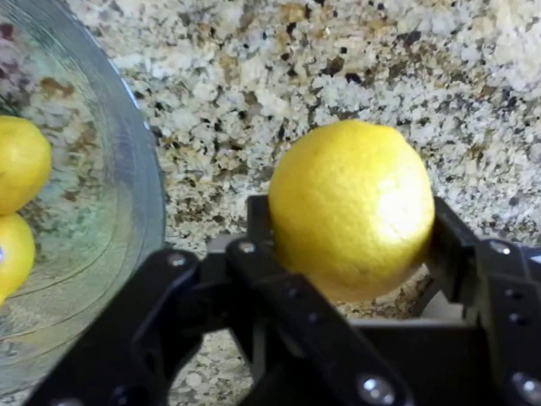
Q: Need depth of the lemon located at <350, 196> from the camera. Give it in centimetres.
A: 13.7
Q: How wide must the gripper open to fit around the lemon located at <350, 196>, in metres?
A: 0.053
